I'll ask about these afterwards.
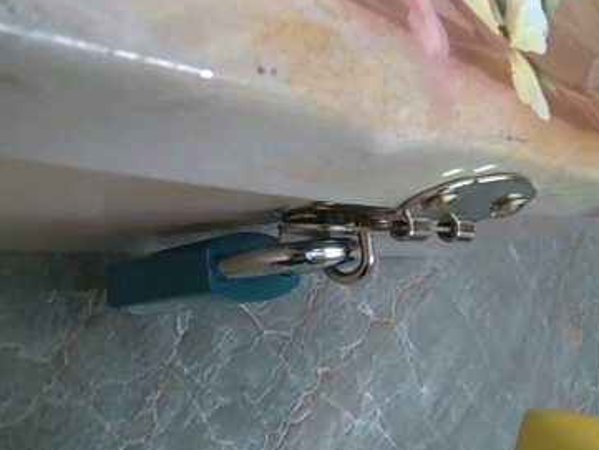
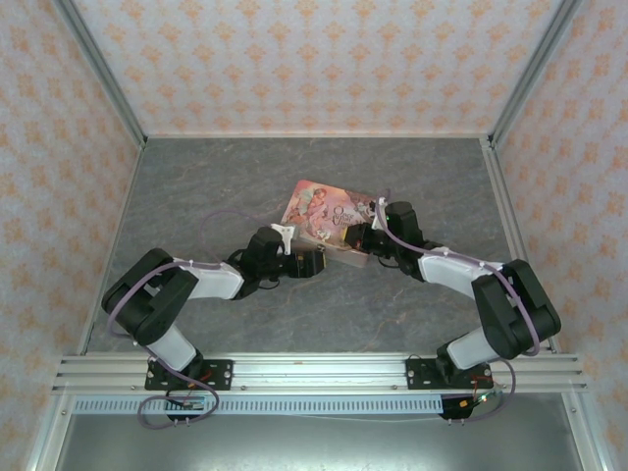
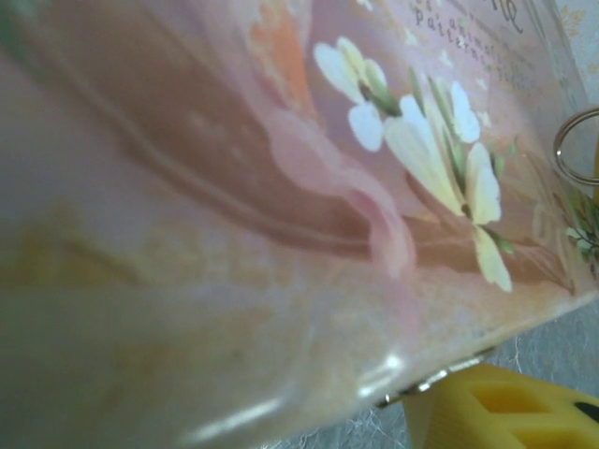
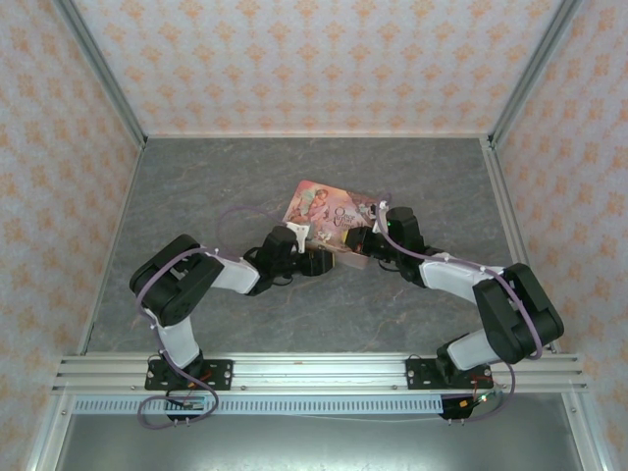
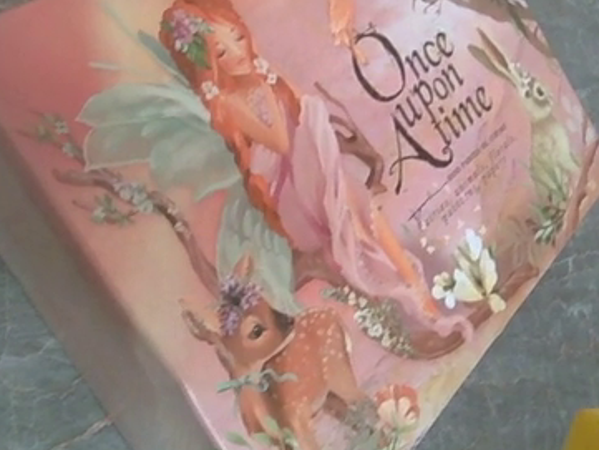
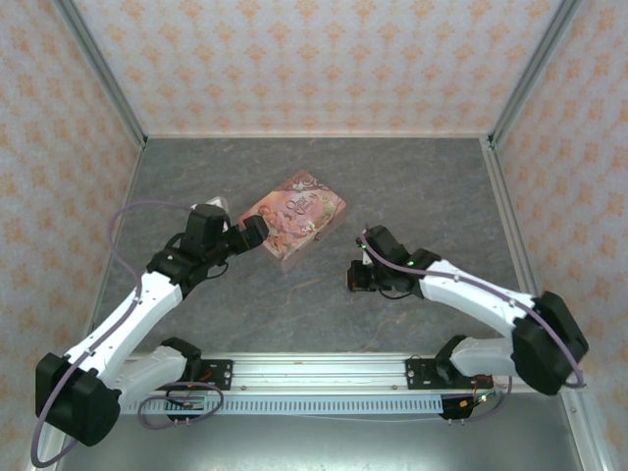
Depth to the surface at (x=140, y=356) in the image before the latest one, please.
17.9 centimetres
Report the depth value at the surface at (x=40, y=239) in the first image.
10.1 centimetres
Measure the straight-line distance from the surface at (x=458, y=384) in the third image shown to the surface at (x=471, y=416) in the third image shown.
1.1 centimetres
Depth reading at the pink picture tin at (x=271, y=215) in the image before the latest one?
20.1 centimetres
